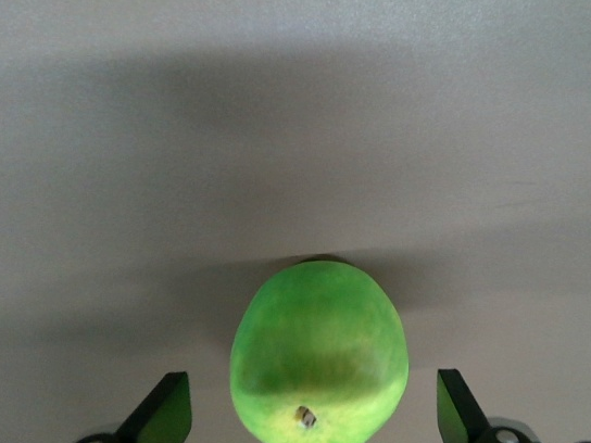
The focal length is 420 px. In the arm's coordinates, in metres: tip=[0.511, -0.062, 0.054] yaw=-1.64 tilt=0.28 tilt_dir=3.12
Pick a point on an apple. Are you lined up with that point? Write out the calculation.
Apple: pixel (318, 361)
Going straight down, the gripper lands at: (313, 378)
Error right in the image: about 0.001 m
Error up in the image: about 0.008 m
Image right, in the arm's axes = (cos(yaw), sin(yaw)) = (cos(-1.64), sin(-1.64)) = (-0.069, -0.998)
Image up, in the arm's axes = (-sin(yaw), cos(yaw)) = (0.998, -0.069)
Move = error right * image right + error up * image up = 0.001 * (-0.069, -0.998) + 0.008 * (0.998, -0.069) = (0.008, -0.002) m
New position = tip + move = (0.511, -0.062) + (0.008, -0.002) = (0.519, -0.064) m
Distance to move = sqrt(0.008^2 + (-0.002)^2) = 0.008 m
Lined up (within 0.02 m)? 0.008 < 0.02, so yes
